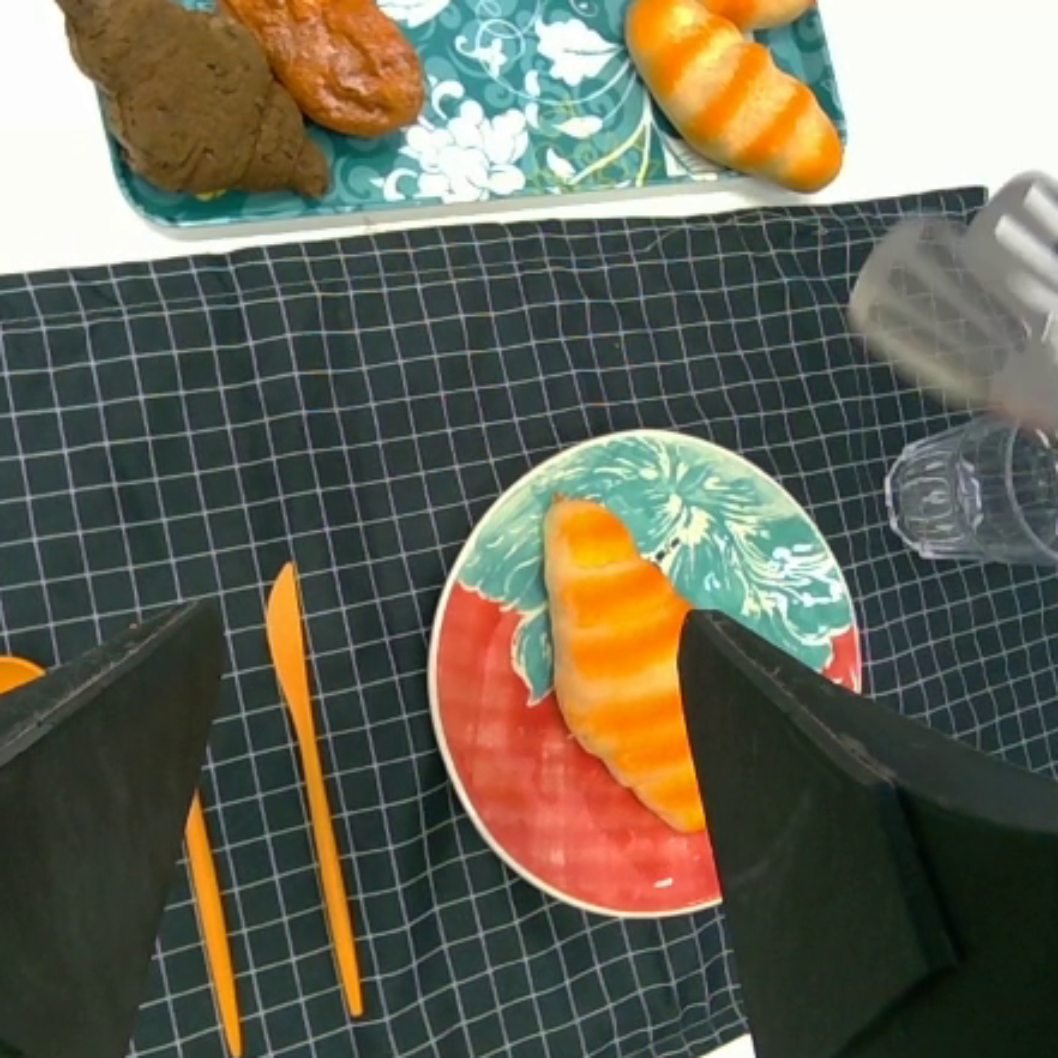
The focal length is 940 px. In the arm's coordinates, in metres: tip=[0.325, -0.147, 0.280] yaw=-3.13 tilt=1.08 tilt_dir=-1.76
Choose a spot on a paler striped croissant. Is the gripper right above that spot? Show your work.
Paler striped croissant: pixel (615, 610)
Spot straight below the gripper: (257, 651)
Gap right in the picture ≈ 0.139 m
Gap up in the picture ≈ 0.018 m
Picture right, in the arm's axes = (cos(yaw), sin(yaw)) = (cos(-3.13), sin(-3.13)) = (-1.000, -0.012)
Picture up, in the arm's axes = (-sin(yaw), cos(yaw)) = (0.012, -1.000)
Move = gap right * picture right + gap up * picture up = 0.139 * (-1.000, -0.012) + 0.018 * (0.012, -1.000) = (-0.139, -0.020) m
Target = tip + move = (0.325, -0.147) + (-0.139, -0.020) = (0.186, -0.167) m
Distance to move = sqrt((-0.139)^2 + (-0.020)^2) = 0.140 m
Lined up (within 0.02 m)? 0.140 >= 0.02, so no
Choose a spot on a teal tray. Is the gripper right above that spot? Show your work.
Teal tray: pixel (538, 109)
Spot straight below the gripper: (257, 651)
Gap right in the picture ≈ 0.121 m
Gap up in the picture ≈ 0.265 m
Picture right, in the arm's axes = (cos(yaw), sin(yaw)) = (cos(-3.13), sin(-3.13)) = (-1.000, -0.012)
Picture up, in the arm's axes = (-sin(yaw), cos(yaw)) = (0.012, -1.000)
Move = gap right * picture right + gap up * picture up = 0.121 * (-1.000, -0.012) + 0.265 * (0.012, -1.000) = (-0.118, -0.266) m
Target = tip + move = (0.325, -0.147) + (-0.118, -0.266) = (0.207, -0.413) m
Distance to move = sqrt((-0.118)^2 + (-0.266)^2) = 0.291 m
Lined up (within 0.02 m)? 0.291 >= 0.02, so no
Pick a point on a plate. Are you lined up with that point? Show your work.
Plate: pixel (737, 545)
Spot straight below the gripper: (257, 651)
Gap right in the picture ≈ 0.224 m
Gap up in the picture ≈ 0.053 m
Picture right, in the arm's axes = (cos(yaw), sin(yaw)) = (cos(-3.13), sin(-3.13)) = (-1.000, -0.012)
Picture up, in the arm's axes = (-sin(yaw), cos(yaw)) = (0.012, -1.000)
Move = gap right * picture right + gap up * picture up = 0.224 * (-1.000, -0.012) + 0.053 * (0.012, -1.000) = (-0.223, -0.056) m
Target = tip + move = (0.325, -0.147) + (-0.223, -0.056) = (0.102, -0.203) m
Distance to move = sqrt((-0.223)^2 + (-0.056)^2) = 0.230 m
Lined up (within 0.02 m)? 0.230 >= 0.02, so no
